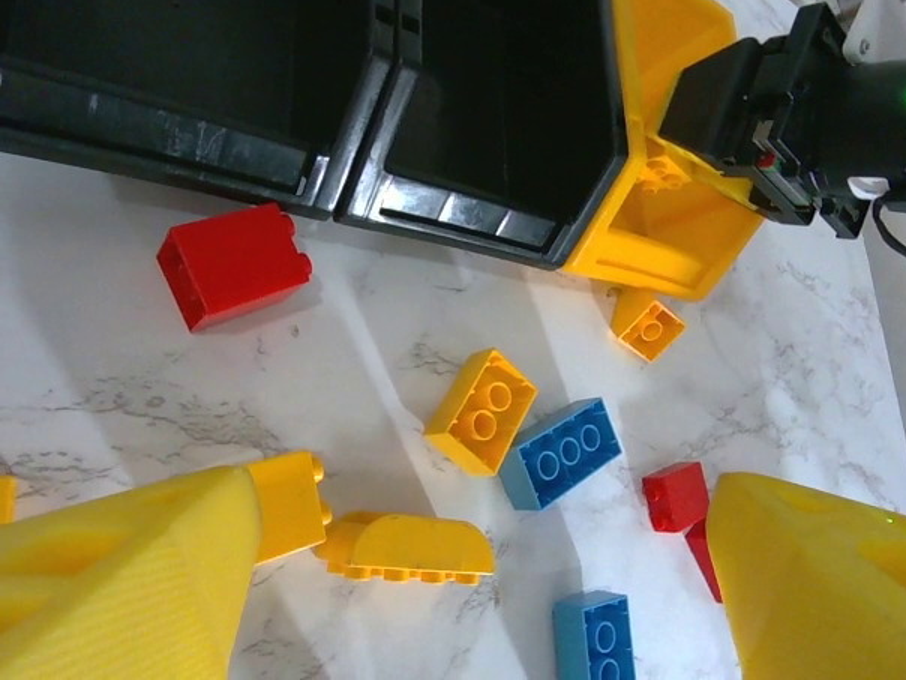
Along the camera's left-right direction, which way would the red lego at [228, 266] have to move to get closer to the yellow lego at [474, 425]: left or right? Right.
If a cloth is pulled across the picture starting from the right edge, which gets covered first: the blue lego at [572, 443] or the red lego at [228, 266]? The blue lego.
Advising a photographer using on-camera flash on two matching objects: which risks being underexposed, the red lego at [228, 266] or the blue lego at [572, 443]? The blue lego.
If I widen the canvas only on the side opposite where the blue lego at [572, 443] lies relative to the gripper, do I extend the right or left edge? Left.
